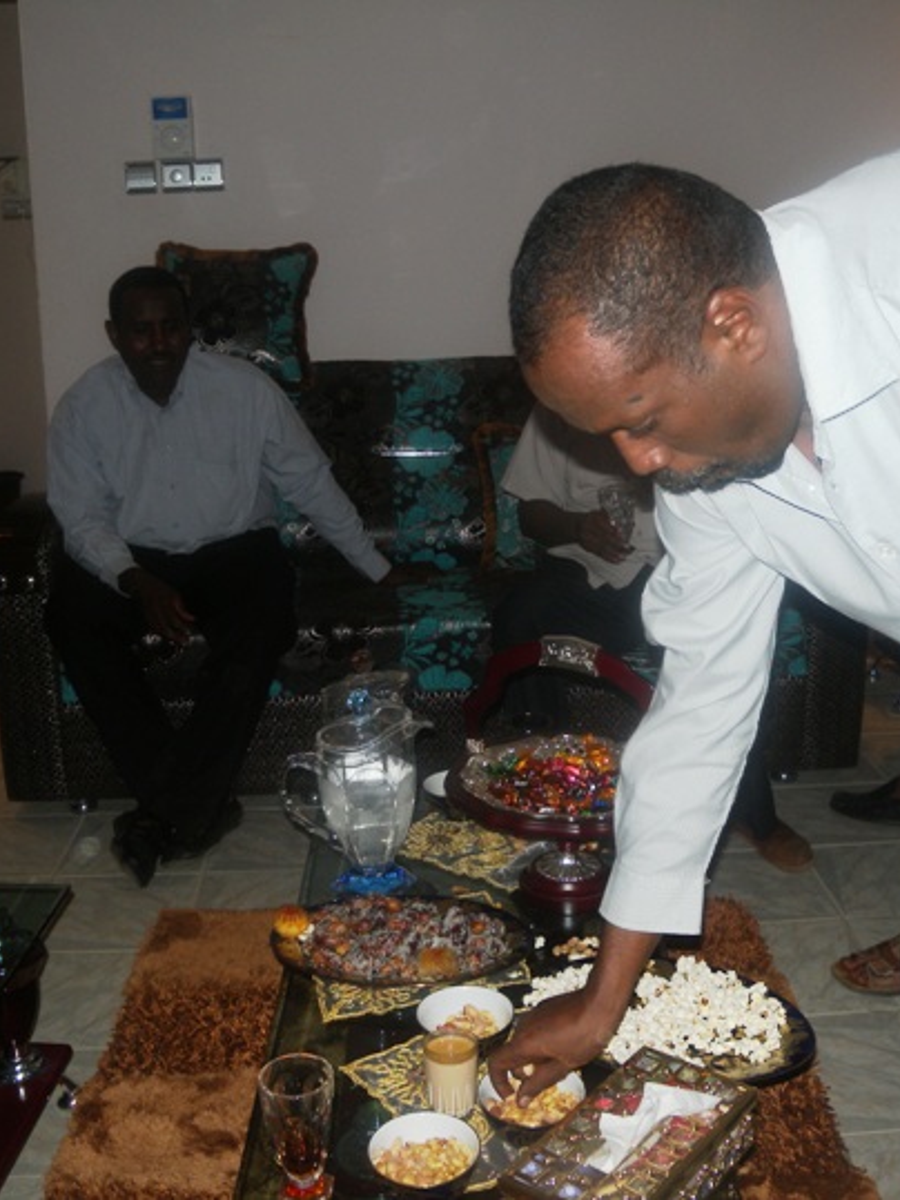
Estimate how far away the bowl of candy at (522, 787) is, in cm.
179.3
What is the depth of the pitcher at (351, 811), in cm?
178.3
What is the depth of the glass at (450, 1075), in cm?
133.1
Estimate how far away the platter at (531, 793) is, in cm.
179.3
